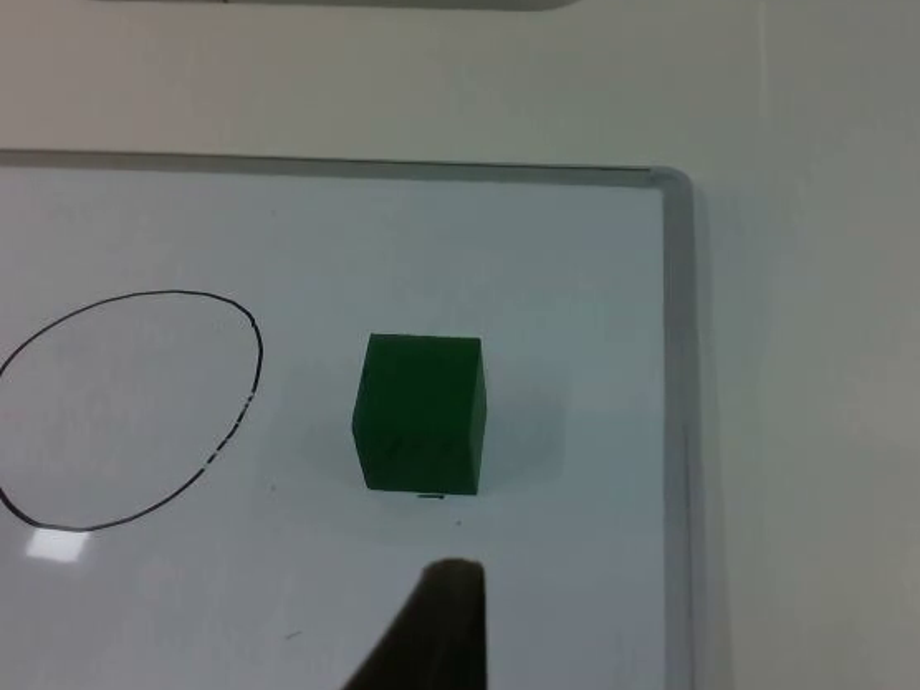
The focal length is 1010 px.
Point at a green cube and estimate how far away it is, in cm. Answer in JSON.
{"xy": [419, 414], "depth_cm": 39.8}
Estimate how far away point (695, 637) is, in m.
0.388
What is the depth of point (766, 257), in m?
0.527
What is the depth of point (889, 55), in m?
0.646
